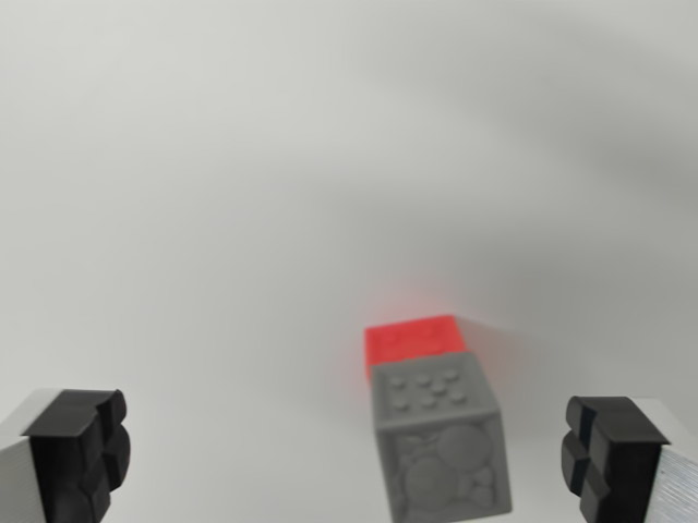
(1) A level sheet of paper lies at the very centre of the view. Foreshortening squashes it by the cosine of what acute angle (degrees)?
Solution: 17°.
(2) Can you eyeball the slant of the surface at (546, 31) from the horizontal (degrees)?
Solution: 0°.
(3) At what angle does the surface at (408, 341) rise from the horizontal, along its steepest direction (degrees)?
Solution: 87°.
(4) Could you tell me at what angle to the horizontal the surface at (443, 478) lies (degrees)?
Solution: 8°.
